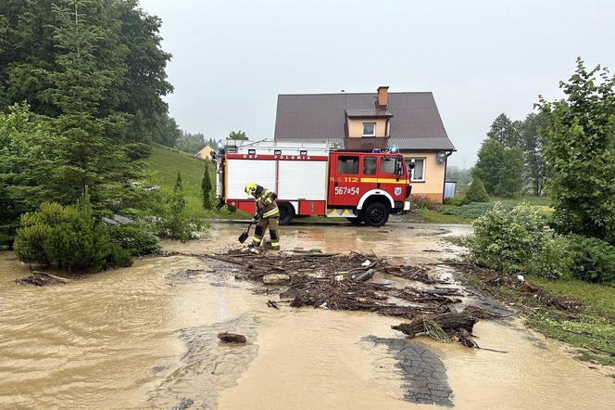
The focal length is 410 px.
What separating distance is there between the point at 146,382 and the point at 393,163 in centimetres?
1234

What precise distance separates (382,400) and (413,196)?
822 inches

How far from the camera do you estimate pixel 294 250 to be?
390 inches

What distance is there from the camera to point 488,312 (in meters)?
5.83

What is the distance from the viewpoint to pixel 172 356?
4156 millimetres

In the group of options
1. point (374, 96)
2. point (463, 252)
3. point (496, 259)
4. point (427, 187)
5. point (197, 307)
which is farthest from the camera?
point (374, 96)

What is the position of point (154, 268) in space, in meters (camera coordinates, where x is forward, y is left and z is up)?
(7.91, 2.98, -1.23)

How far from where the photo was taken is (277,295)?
6.39 metres

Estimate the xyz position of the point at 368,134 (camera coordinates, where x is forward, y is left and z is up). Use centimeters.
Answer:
(2486, -371, 427)

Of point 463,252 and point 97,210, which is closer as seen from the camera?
point 97,210

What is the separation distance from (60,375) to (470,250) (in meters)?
8.45

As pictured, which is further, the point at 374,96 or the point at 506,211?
the point at 374,96

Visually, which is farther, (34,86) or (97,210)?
(34,86)

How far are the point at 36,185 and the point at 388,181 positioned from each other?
34.7 ft

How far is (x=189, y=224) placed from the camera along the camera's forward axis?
449 inches

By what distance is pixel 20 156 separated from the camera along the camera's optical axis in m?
9.21

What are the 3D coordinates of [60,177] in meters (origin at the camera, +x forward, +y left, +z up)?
(8.23, 4.99, 0.55)

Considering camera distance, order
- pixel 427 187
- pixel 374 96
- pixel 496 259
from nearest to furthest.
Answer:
pixel 496 259 → pixel 427 187 → pixel 374 96

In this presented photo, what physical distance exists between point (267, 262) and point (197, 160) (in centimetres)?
4237

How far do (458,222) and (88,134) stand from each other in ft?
48.3

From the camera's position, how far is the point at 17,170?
903cm

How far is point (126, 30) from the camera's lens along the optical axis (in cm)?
4028

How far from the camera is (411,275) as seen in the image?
25.3 feet
